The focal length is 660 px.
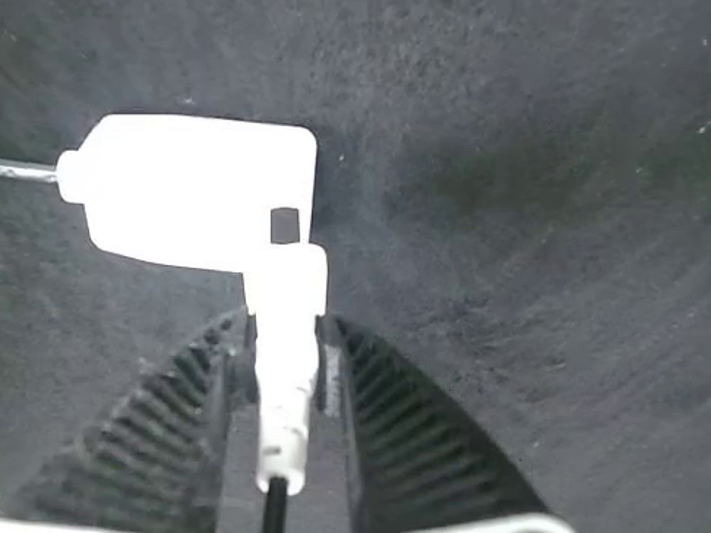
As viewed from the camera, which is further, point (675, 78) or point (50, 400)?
point (50, 400)

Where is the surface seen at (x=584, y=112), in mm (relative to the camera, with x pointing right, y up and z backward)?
(47, 32, -139)

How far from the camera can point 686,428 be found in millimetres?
198

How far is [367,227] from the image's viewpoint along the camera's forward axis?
0.16 metres

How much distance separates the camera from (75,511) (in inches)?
3.18

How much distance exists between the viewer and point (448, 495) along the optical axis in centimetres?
8.7

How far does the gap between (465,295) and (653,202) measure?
0.157ft

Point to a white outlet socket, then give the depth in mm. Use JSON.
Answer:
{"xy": [193, 192], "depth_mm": 135}

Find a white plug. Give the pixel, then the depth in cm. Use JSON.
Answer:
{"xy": [286, 283], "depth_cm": 12.3}

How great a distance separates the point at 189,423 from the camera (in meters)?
0.10

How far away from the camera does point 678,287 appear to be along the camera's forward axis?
0.546 ft

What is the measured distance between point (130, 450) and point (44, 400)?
134 mm

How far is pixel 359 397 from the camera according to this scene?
107mm

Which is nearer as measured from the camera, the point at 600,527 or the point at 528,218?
the point at 528,218

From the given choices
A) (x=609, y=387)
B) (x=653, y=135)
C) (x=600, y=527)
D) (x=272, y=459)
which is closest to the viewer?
(x=272, y=459)

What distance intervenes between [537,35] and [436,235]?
0.05m

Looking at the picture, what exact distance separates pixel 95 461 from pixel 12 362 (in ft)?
0.42

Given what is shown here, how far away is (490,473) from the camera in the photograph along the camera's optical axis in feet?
0.30

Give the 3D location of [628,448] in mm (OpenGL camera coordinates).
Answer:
(81, -54, -205)
